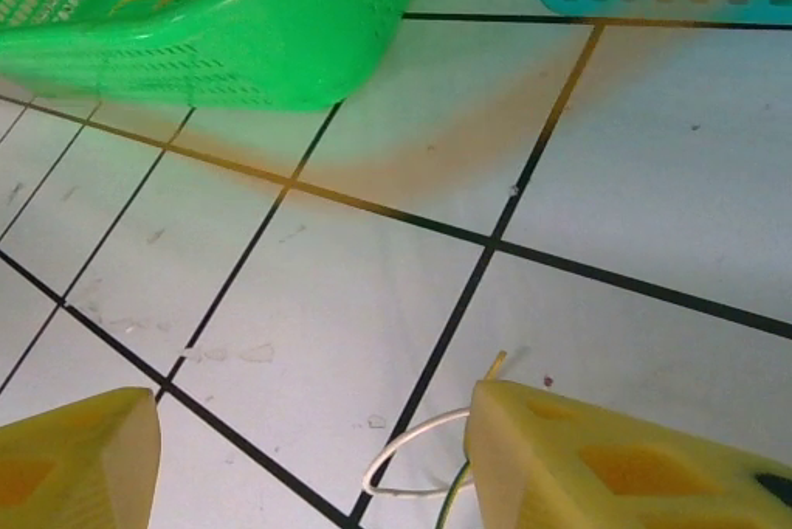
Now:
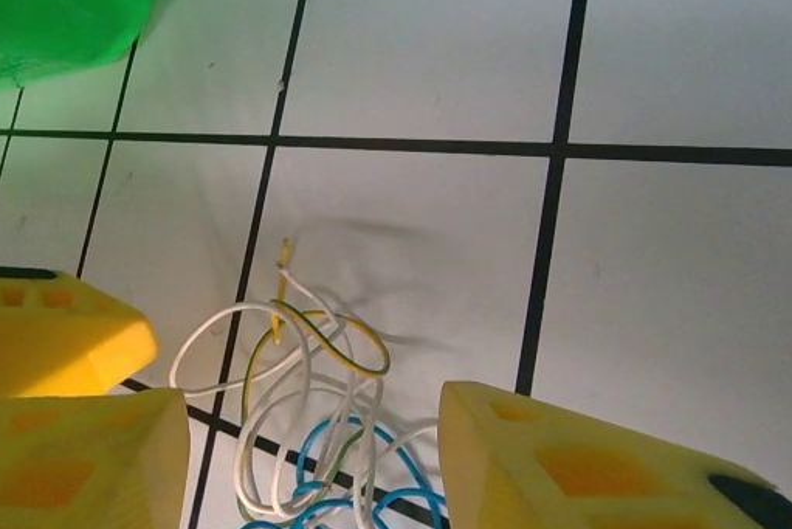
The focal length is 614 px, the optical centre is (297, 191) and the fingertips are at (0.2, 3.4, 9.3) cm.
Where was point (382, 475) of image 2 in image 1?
out of view
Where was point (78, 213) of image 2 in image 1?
[227, 247]
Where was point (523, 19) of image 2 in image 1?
out of view
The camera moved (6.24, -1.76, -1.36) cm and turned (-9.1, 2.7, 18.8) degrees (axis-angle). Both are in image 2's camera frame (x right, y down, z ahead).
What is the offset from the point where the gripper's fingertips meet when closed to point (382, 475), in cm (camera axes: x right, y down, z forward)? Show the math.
Same point in image 1: out of view, so can't triangulate
Depth by eye: about 17.0 cm
Right of the camera = (x - centre x) * depth / focal length = (382 - 297) * 17.0 / 614 = 2.4 cm
Down from the camera = (y - centre y) * depth / focal length = (475 - 191) * 17.0 / 614 = 7.9 cm
Offset = (right, down, depth) - fingertips = (2.4, 7.9, 17.0) - (0.2, 3.4, 9.3) = (2.2, 4.5, 7.7) cm
Between the fingers? no
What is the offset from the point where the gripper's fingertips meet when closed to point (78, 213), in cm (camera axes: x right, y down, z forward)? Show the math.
Same point in image 1: (227, 247)
Lens distortion: small
With the camera's turn undone = (227, 247) rotated by (9.1, -2.7, -18.8) degrees = (204, 175)
Shift in x = 204 - 78 = 126 px
Pixels from centre = 204 - 297 = -93 px
Depth = (focal length * move right - pixels from centre * move ahead) / shift = (614 * 6.24 - (-93) * (-1.36)) / 126 = (3831.36 - 126.48) / 126 = 3704.88 / 126 = 29.4 cm
Right of the camera = (x - centre x) * depth / focal length = (78 - 297) * 29.4 / 614 = -10.5 cm
Down from the camera = (y - centre y) * depth / focal length = (213 - 191) * 29.4 / 614 = 1.1 cm
Offset = (right, down, depth) - fingertips = (-10.5, 1.1, 29.4) - (0.2, 3.4, 9.3) = (-10.7, -2.3, 20.1) cm
Between the fingers? no
